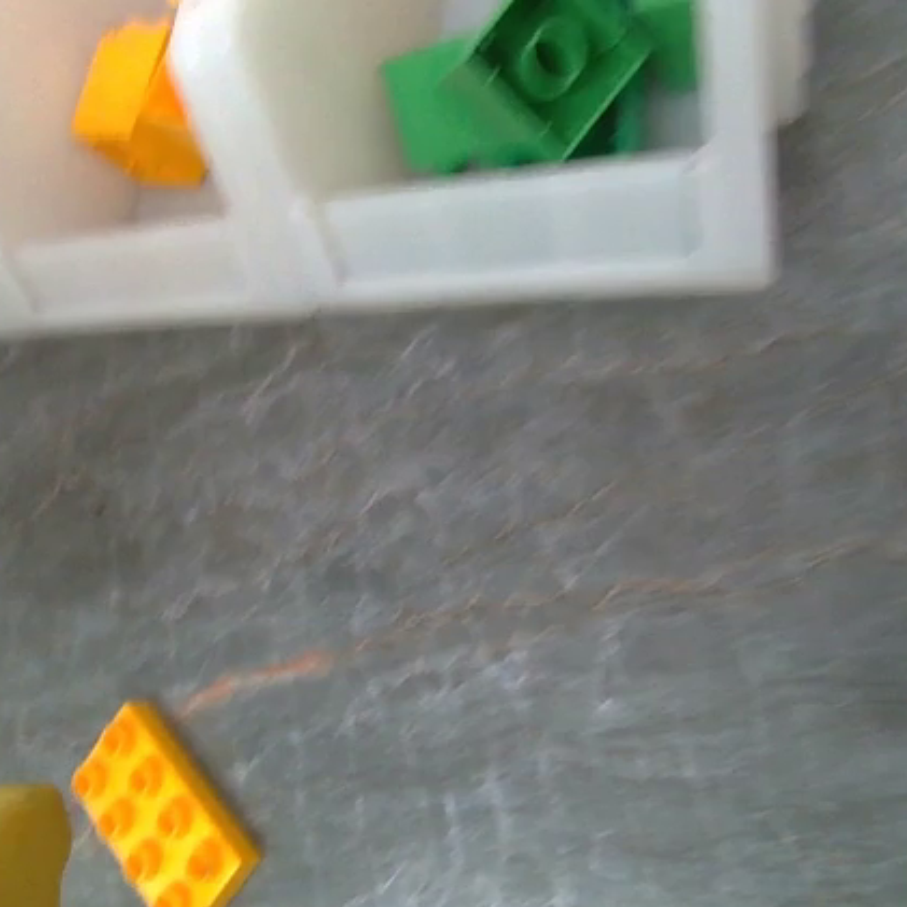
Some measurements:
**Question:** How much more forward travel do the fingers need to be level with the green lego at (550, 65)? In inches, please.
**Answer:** Close to 5.6 in.

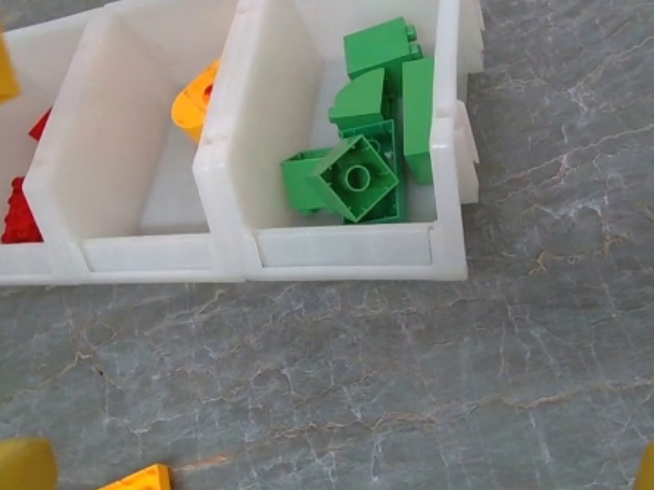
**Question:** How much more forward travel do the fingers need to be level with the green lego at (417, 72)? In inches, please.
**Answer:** Close to 10.3 in.

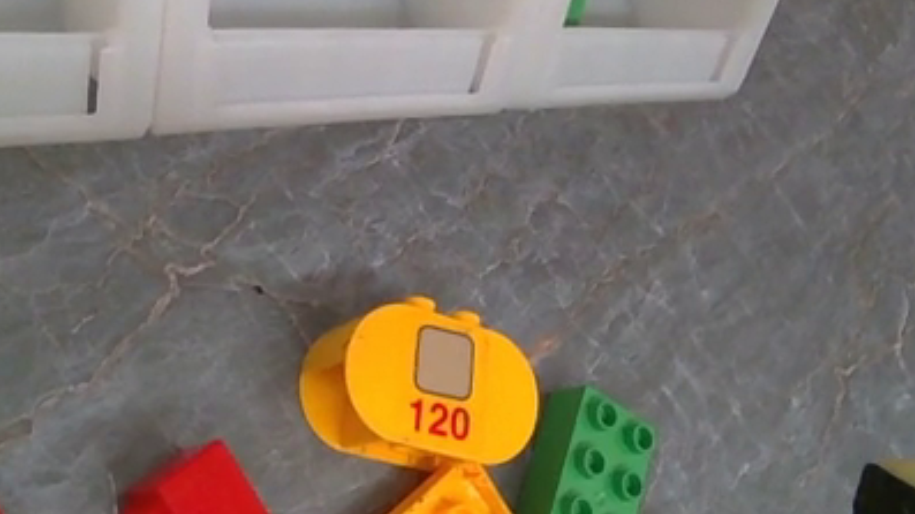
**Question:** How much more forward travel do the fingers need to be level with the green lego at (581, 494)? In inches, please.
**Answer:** Close to 5.5 in.

